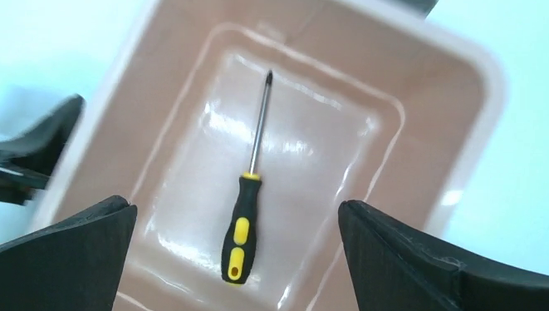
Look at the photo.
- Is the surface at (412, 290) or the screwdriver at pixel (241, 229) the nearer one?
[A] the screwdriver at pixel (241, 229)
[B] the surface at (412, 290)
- B
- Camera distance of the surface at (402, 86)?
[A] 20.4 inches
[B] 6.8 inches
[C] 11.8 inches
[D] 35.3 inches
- C
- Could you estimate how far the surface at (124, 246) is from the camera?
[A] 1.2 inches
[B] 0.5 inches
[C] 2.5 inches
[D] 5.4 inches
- D
